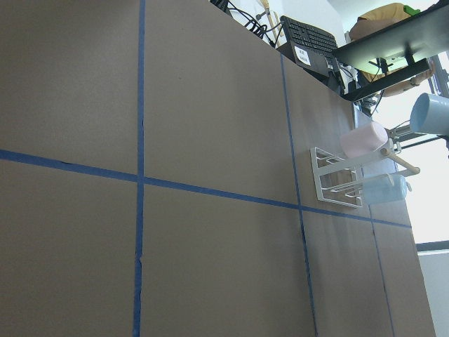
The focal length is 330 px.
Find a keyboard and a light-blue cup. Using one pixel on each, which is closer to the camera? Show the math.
Keyboard: pixel (307, 35), depth ≈ 121.3 cm
Light-blue cup: pixel (429, 117), depth ≈ 60.5 cm
Depths: 60.5 < 121.3
Answer: light-blue cup
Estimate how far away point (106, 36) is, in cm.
45.6
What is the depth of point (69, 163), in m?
0.372
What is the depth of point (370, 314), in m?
0.819
